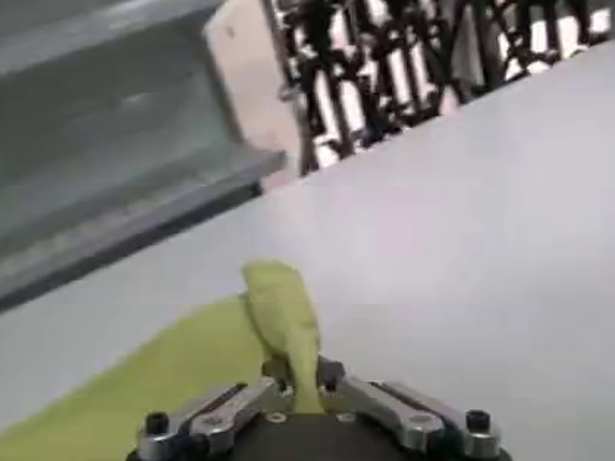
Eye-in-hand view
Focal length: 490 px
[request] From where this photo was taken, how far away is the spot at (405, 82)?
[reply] Depth: 137.4 centimeters.
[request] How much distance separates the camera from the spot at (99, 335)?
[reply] About 39.1 centimeters from the camera.
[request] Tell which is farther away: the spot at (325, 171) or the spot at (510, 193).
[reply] It would be the spot at (325, 171).
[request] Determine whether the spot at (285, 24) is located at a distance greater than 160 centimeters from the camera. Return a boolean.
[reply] False
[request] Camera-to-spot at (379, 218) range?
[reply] Close to 44.6 centimeters.
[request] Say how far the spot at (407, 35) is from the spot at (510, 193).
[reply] ~107.8 centimeters
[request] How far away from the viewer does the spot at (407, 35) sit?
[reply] The camera is 136.6 centimeters from the spot at (407, 35).
